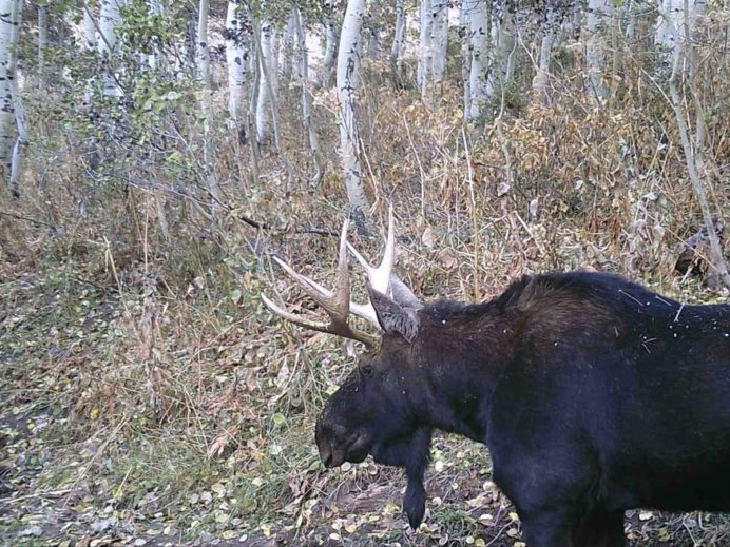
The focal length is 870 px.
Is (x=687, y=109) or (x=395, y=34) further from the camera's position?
(x=395, y=34)

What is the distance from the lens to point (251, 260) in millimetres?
7626

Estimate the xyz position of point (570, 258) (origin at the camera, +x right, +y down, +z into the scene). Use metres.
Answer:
(1.53, -0.11, 6.40)

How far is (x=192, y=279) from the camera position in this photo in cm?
859

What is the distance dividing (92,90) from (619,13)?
19.4ft

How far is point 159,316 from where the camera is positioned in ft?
25.6

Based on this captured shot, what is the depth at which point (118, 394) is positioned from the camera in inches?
288

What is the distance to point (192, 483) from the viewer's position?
248 inches

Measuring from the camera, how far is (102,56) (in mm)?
9584

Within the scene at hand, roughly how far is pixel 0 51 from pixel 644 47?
8.37 meters

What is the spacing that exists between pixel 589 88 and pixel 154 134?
4285mm

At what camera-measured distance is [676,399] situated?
3534 mm

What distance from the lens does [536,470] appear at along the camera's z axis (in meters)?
3.79

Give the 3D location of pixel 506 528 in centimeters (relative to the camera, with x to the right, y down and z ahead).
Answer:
(84, 151, 510)

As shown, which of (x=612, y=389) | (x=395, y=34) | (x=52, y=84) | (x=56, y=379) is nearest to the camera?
(x=612, y=389)

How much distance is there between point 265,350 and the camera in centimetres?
693

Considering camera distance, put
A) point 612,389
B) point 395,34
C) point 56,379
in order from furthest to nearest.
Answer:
point 395,34
point 56,379
point 612,389

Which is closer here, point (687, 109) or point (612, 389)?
point (612, 389)

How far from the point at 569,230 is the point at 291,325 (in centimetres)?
227

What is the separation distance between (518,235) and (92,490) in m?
3.70

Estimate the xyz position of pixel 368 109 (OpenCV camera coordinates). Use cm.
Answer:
(5, -189, 1000)

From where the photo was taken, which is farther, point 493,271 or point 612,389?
point 493,271

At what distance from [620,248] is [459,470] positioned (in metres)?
2.20
